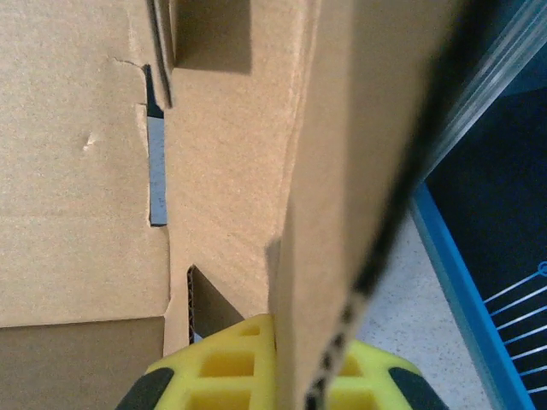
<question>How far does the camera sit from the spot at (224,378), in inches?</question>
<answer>about 2.4 inches</answer>
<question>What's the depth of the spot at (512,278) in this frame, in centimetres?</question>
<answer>about 42.3 centimetres</answer>
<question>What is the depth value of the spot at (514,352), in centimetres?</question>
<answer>about 40.6 centimetres</answer>
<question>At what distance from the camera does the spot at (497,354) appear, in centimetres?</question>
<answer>about 41.5 centimetres</answer>
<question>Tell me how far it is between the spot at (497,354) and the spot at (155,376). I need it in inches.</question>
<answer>about 19.3 inches</answer>
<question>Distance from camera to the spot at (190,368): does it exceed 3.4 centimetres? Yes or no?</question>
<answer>yes</answer>
